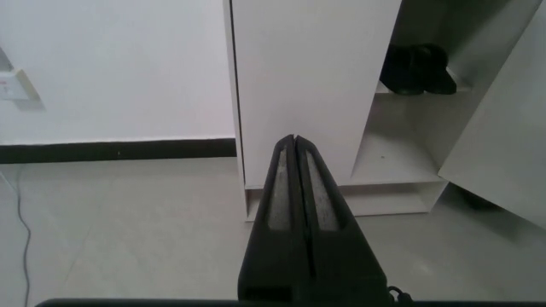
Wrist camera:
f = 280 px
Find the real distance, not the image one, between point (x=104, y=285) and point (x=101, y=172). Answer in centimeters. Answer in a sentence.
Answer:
Between point (x=104, y=285) and point (x=101, y=172), the distance is 39.4 cm.
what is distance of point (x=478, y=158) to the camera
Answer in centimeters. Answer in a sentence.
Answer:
Point (x=478, y=158) appears at a camera distance of 62.8 cm.
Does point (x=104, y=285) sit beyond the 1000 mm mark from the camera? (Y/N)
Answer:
N.
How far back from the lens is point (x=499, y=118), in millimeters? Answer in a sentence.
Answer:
Seen from the camera, point (x=499, y=118) lies at a depth of 563 mm.
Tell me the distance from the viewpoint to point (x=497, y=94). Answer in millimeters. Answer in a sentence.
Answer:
The range from the camera to point (x=497, y=94) is 546 mm.
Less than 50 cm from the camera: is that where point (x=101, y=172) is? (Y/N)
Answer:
N.
